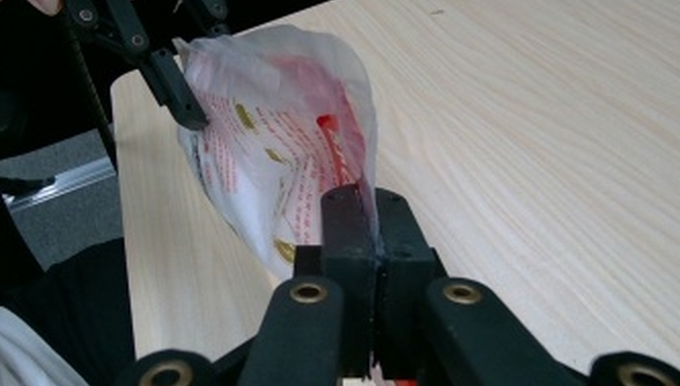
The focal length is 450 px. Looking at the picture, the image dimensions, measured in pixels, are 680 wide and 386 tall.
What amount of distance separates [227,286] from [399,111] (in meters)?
0.216

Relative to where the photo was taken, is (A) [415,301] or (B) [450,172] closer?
(A) [415,301]

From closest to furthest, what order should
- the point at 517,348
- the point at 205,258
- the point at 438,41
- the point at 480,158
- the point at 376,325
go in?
the point at 517,348
the point at 376,325
the point at 205,258
the point at 480,158
the point at 438,41

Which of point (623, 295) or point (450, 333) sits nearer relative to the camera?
point (450, 333)

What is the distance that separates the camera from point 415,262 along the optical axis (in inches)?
3.07

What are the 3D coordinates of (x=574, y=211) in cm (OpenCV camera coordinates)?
(16.2, 1.3, 31.2)

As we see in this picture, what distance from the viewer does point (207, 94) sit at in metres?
0.195

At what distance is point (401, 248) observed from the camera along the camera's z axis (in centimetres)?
8.2

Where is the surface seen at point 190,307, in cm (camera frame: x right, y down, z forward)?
(-10.4, 7.9, 30.3)

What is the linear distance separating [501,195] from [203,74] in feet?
0.754

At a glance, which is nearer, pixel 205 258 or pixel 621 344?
pixel 621 344

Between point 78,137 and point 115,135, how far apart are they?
1.186 metres

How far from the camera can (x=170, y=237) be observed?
1.133 feet

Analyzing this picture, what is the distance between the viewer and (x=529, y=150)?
13.94 inches

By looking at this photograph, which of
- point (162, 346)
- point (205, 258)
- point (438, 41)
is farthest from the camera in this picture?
point (438, 41)

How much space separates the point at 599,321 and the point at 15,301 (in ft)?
1.538

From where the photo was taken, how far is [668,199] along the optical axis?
309 mm

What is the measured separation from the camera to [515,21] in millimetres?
472

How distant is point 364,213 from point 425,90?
34.7 centimetres

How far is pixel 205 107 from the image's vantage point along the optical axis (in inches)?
7.96

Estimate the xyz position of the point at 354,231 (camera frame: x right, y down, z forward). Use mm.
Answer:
(3, 8, 87)

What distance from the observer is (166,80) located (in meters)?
0.201

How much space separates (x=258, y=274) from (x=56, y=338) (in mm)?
207
